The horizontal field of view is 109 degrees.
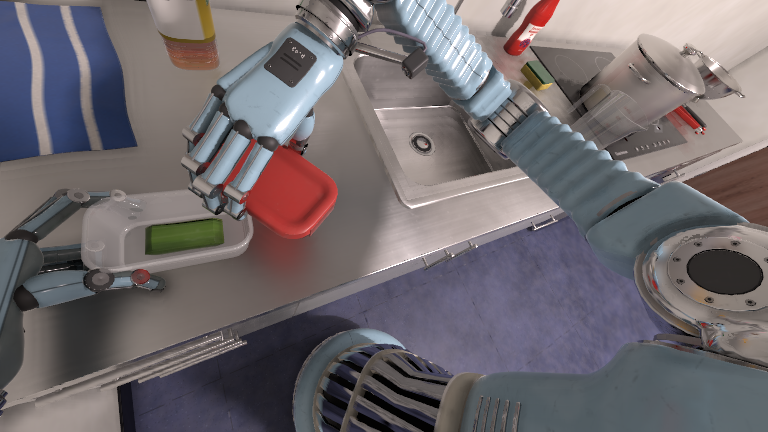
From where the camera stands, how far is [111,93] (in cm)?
42.1

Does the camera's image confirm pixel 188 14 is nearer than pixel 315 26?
No

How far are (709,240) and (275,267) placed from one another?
447 millimetres

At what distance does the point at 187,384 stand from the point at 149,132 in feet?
3.280

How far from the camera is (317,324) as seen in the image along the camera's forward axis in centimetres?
121.6

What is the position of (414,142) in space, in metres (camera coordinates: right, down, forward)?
(0.093, -0.225, 0.839)

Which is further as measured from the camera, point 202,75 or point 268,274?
point 202,75

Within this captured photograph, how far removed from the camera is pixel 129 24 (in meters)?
0.484

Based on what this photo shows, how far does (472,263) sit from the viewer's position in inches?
64.24

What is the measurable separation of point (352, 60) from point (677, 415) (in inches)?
28.38

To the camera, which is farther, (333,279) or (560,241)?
(560,241)

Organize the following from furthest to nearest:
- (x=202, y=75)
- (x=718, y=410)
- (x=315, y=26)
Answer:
(x=202, y=75) > (x=315, y=26) > (x=718, y=410)

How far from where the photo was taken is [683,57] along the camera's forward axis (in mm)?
773

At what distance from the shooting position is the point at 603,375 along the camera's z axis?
0.228 metres

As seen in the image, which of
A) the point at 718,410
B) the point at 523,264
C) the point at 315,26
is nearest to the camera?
the point at 718,410

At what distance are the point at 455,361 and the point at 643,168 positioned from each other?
3.617 feet

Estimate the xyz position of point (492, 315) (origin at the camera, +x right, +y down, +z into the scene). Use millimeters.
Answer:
(605, 555, 1529)

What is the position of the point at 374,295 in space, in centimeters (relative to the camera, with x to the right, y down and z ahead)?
(-4.7, 39.3, 135.5)

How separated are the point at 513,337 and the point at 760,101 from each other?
2.996m

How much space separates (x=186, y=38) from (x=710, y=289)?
68.1 cm

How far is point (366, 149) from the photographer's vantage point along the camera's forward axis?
544 millimetres

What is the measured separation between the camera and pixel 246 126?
0.247 m

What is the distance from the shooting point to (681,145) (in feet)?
3.563
